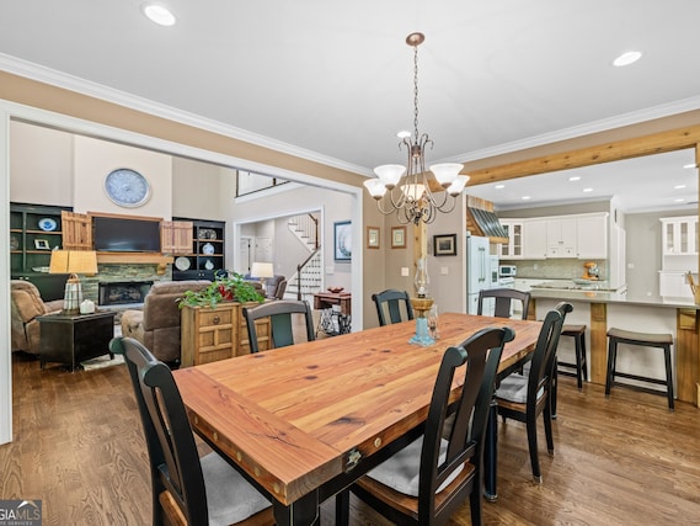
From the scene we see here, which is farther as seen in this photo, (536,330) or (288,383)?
(536,330)

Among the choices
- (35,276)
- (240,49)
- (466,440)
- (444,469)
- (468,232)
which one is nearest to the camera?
(444,469)

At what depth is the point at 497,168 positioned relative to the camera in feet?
13.1

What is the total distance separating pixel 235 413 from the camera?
3.67 feet

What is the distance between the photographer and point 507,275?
6.42 meters

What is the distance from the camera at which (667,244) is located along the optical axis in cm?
693

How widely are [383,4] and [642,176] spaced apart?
509cm

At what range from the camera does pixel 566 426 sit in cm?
250

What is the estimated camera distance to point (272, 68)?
7.81 feet

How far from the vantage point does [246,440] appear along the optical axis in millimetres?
946

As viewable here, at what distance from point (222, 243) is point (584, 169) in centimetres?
905

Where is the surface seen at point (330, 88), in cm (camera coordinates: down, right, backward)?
(-137, -15, -262)

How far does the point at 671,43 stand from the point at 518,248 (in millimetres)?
5563

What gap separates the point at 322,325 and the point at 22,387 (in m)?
3.89

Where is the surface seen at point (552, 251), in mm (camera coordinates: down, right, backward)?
(-226, 4170, -6742)

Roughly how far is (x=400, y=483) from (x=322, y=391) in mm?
422

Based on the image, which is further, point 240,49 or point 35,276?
point 35,276

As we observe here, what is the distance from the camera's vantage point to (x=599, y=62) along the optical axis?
2.24 metres

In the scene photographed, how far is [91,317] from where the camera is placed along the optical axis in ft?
13.2

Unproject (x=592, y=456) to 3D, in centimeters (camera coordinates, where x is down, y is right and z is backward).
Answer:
(124, 156, -210)

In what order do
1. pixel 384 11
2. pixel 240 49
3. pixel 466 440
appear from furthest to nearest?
1. pixel 240 49
2. pixel 384 11
3. pixel 466 440

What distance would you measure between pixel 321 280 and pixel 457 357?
7.02 metres

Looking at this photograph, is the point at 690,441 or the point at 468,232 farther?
the point at 468,232
